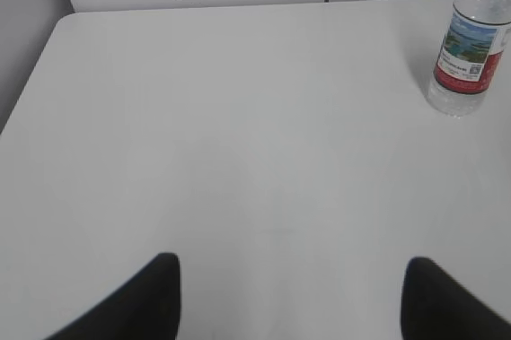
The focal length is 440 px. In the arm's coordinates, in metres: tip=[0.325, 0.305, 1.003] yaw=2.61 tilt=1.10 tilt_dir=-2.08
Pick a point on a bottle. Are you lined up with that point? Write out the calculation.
Bottle: at (471, 45)
Going straight down, the gripper lands: below the picture
Offset right in the picture ≈ 0.168 m
Offset up in the picture ≈ 0.319 m
Picture right, in the arm's axes = (cos(yaw), sin(yaw)) = (cos(2.61), sin(2.61)) = (-0.862, 0.507)
Picture up, in the arm's axes = (-sin(yaw), cos(yaw)) = (-0.507, -0.862)
Move = offset right × picture right + offset up × picture up = 0.168 × (-0.862, 0.507) + 0.319 × (-0.507, -0.862) = (-0.307, -0.190) m
New position = tip + move = (0.325, 0.305) + (-0.307, -0.190) = (0.018, 0.115) m
Distance to move = √((-0.307)² + (-0.190)²) = 0.361 m
Lined up (within 0.02 m)? 0.361 ≥ 0.02, so no
